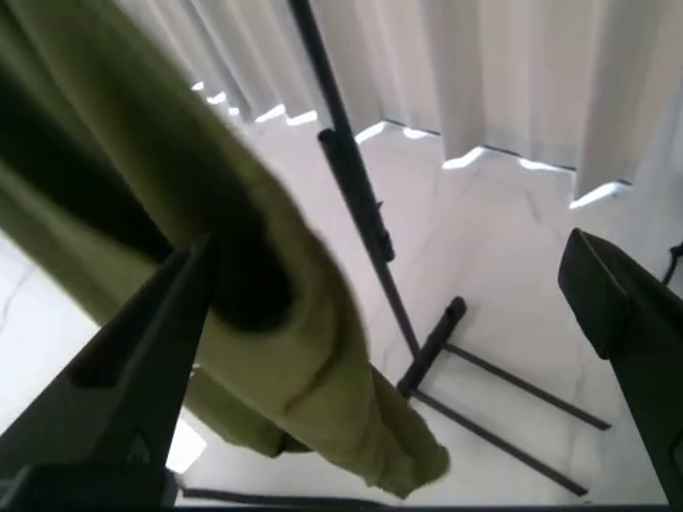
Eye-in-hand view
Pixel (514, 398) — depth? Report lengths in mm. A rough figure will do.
1047

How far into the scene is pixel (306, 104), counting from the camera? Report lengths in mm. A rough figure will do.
1776

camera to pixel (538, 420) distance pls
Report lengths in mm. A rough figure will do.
1006

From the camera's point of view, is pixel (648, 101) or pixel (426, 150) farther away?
pixel (426, 150)

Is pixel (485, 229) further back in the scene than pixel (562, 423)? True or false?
true

